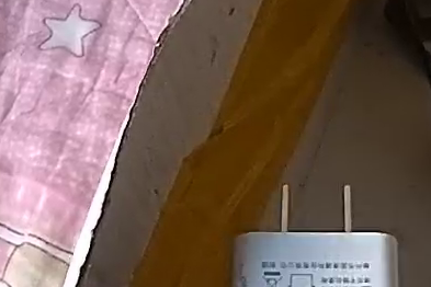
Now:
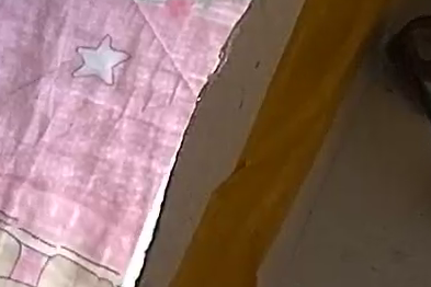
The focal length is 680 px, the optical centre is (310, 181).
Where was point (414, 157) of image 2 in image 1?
[413, 124]
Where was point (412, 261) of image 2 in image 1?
[416, 237]
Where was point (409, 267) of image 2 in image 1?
[413, 245]
